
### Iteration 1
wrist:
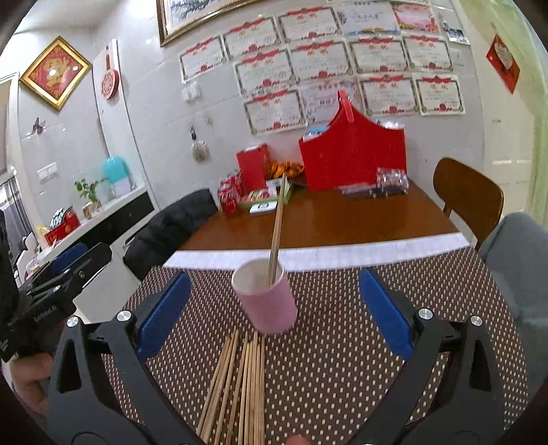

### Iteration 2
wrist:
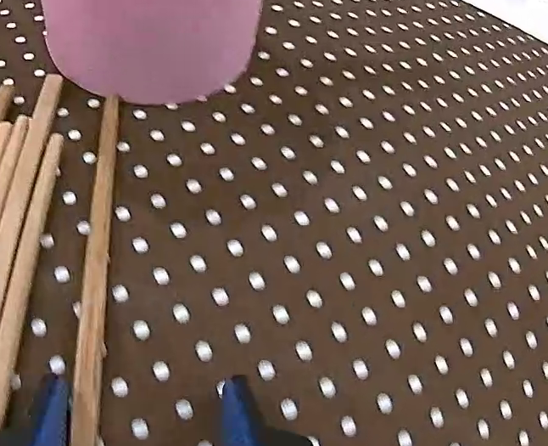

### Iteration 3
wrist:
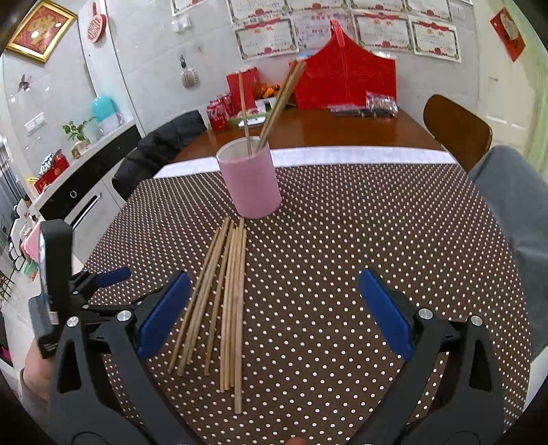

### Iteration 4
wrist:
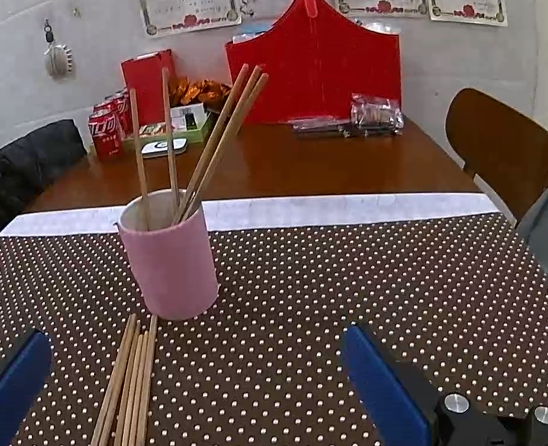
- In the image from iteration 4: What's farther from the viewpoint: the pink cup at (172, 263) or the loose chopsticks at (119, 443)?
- The pink cup
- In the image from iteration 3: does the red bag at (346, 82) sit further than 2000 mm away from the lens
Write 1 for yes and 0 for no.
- 0
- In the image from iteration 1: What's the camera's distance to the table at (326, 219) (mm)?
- About 610 mm
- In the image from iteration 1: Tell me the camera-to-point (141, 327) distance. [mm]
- About 61 mm
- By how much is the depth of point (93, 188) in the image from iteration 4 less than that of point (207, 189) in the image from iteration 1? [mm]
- 282 mm
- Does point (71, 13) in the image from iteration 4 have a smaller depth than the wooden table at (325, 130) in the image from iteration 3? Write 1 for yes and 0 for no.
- 0
